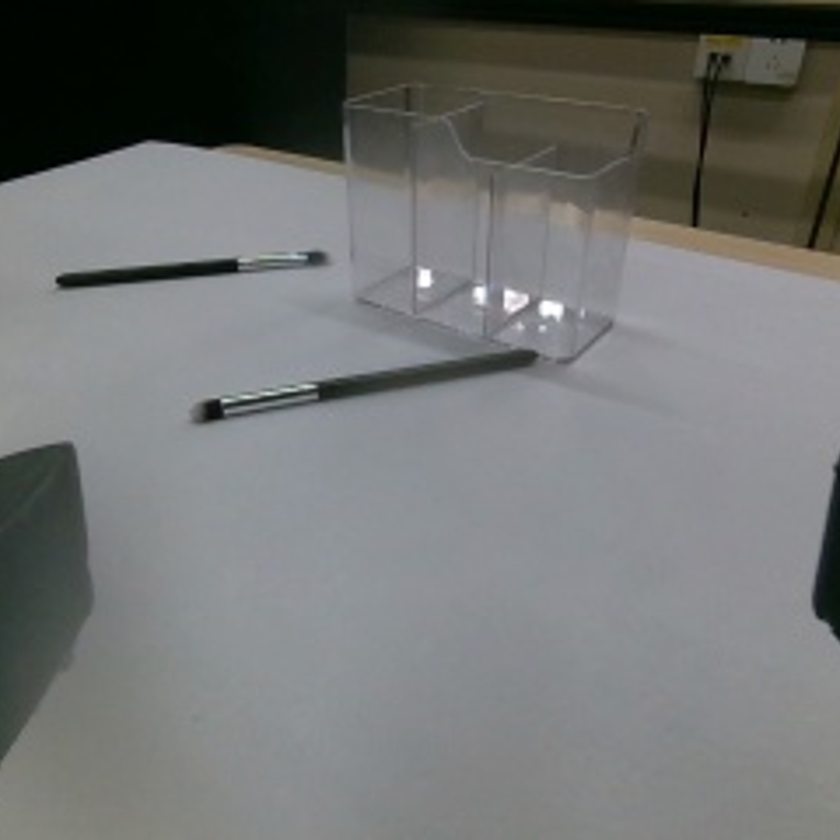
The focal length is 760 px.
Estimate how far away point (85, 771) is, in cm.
18.7
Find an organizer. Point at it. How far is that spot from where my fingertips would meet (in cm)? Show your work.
Where the fingertips would meet: pixel (443, 462), depth ≈ 11.2 cm
Organizer: pixel (491, 173), depth ≈ 31.9 cm
Ahead = object depth − fingertip depth = 31.9 − 11.2 = 20.7 cm
Right of the fingertips ≈ 3.6 cm
Down from the fingertips ≈ -10.9 cm
Total distance = √(ahead² + right² + down²) = √(20.7² + 3.6² + (-10.9)²) = 23.7 cm
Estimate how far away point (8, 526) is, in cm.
7.1
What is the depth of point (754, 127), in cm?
136.1
